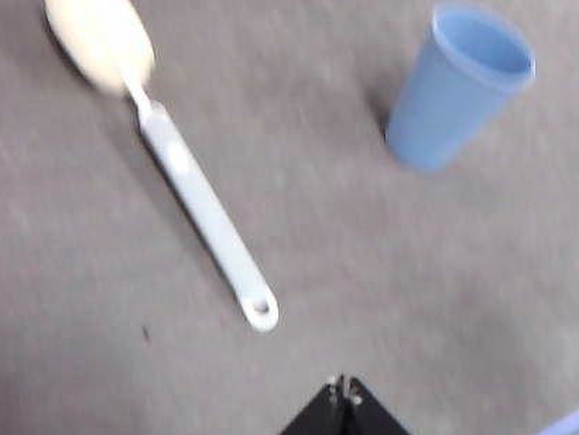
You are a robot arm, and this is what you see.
**Question:** If you index the photo as a matrix with rows counted from the top, does the handle sit in an earlier row than the cup?
**Answer:** No.

**Question:** A gripper sweeps horizontally across the image from the left edge to the right edge. Which does it pass first, the cup or the handle?
**Answer:** The handle.

**Question:** Which of the handle or the cup has the larger y coordinate if y increases upward in the image?
**Answer:** The cup.

**Question:** If the handle tows the cup behind it, which way is the pair heading in the image, left or right?
**Answer:** Left.

